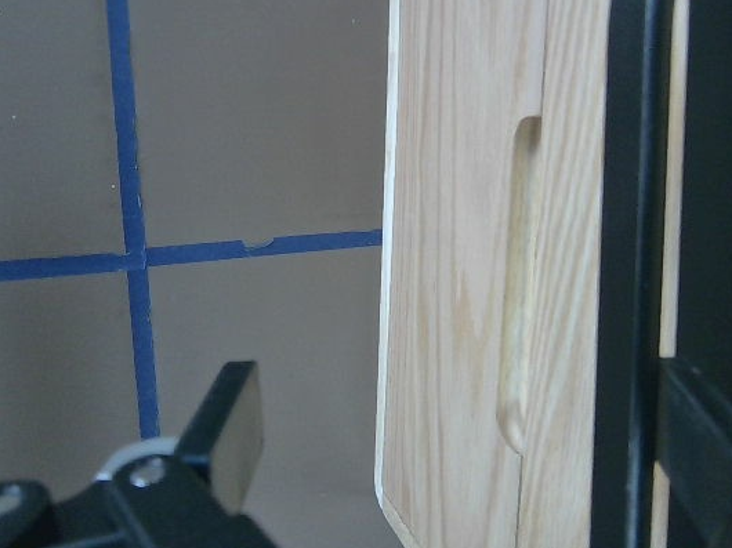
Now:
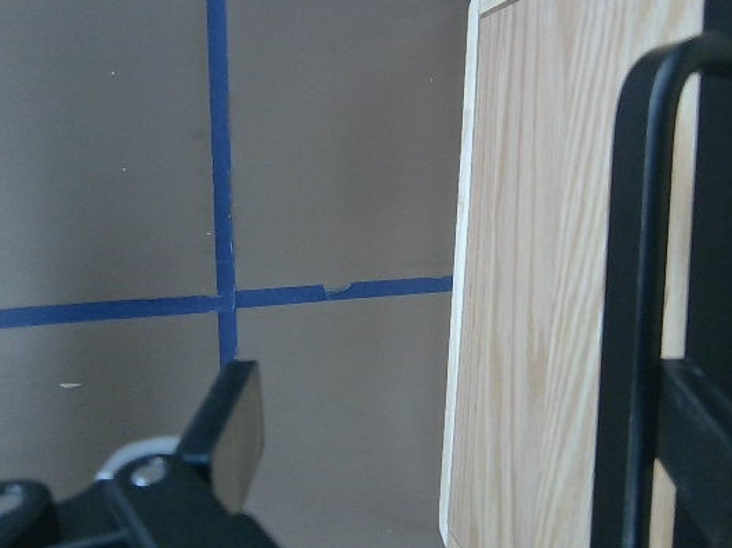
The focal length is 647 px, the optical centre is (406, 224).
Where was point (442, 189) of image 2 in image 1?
[368, 138]
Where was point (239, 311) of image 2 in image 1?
[151, 269]
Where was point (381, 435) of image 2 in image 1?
[311, 397]
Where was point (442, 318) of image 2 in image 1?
[372, 273]
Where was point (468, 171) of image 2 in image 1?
[394, 118]
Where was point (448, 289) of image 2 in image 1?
[377, 243]
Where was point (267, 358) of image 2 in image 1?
[185, 318]
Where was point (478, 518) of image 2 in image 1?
[409, 476]
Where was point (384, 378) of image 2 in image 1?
[312, 338]
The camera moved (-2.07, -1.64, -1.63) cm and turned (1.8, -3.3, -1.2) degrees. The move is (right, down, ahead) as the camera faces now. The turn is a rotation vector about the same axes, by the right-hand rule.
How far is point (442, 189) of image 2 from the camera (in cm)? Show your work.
Same point in image 1: (368, 138)
Lens distortion: small
With the camera's turn undone = (368, 138) rotated by (-1.8, 3.3, 1.2) degrees = (407, 158)
Shift in x = 407 − 442 = -35 px
Pixels from centre = 407 − 406 = 1 px
Depth = (focal length × move right − pixels from centre × move ahead) ÷ shift = (647 × (-2.07) − 1 × (-1.63)) ÷ (-35) = (-1339.29 − (-1.63)) ÷ (-35) = -1337.66 ÷ (-35) = 38.2 cm
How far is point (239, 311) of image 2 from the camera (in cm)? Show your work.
Same point in image 1: (151, 269)
Lens distortion: small
With the camera's turn undone = (151, 269) rotated by (-1.8, 3.3, 1.2) degrees = (191, 283)
Shift in x = 191 − 239 = -48 px
Pixels from centre = 191 − 406 = -215 px
Depth = (focal length × move right − pixels from centre × move ahead) ÷ shift = (647 × (-2.07) − (-215) × (-1.63)) ÷ (-48) = (-1339.29 − 350.45) ÷ (-48) = -1689.74 ÷ (-48) = 35.2 cm
